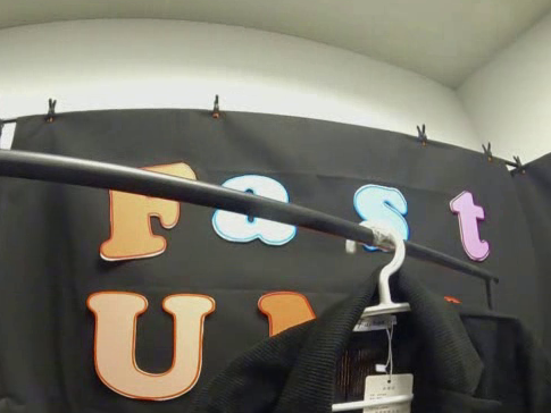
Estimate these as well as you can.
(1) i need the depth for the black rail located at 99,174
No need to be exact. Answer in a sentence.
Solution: The black rail located at 99,174 appears at a camera distance of 19 cm.
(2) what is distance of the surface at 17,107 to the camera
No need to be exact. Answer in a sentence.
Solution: The surface at 17,107 appears at a camera distance of 120 cm.
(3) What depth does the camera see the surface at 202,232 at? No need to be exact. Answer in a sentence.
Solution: The surface at 202,232 is at a depth of 98 cm.
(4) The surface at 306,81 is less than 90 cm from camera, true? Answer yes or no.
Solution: No.
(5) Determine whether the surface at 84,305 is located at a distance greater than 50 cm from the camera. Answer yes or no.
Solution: Yes.
